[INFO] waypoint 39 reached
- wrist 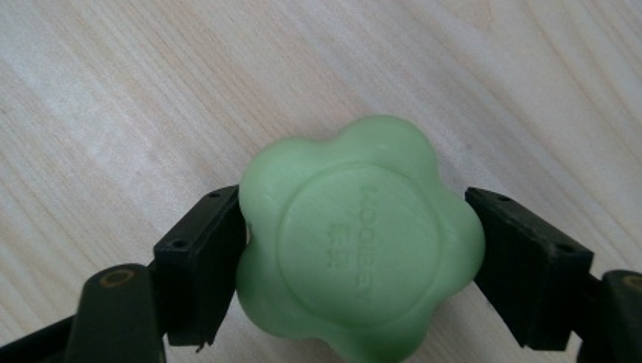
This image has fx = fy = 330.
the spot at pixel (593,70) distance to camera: 11.2cm
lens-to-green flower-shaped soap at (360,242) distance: 6.7cm
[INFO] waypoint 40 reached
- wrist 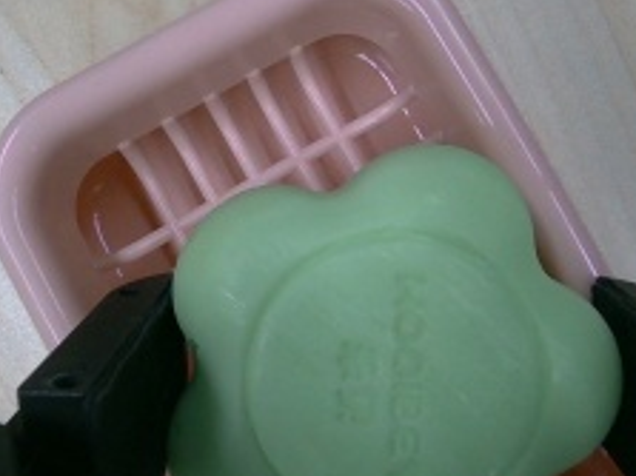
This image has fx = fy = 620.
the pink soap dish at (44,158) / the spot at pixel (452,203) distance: 6.8cm
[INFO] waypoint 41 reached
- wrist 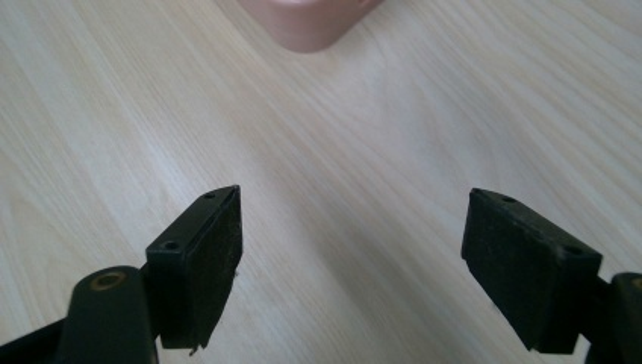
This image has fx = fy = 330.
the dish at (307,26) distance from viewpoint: 14.3cm
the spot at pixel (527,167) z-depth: 14.4cm
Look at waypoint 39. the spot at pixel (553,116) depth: 11.2cm
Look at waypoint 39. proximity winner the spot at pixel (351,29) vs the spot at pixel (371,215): the spot at pixel (371,215)
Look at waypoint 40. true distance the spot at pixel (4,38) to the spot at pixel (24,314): 6.0cm
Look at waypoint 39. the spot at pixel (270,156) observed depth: 7.1cm
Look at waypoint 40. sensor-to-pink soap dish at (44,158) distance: 10.1cm
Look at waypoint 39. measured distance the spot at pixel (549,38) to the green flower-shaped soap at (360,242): 10.3cm
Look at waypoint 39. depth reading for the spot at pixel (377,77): 11.2cm
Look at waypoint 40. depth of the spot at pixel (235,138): 11.6cm
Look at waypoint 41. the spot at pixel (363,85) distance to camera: 15.6cm
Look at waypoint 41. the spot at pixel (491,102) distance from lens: 15.1cm
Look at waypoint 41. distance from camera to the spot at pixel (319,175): 15.0cm
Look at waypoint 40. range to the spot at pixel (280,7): 10.3cm
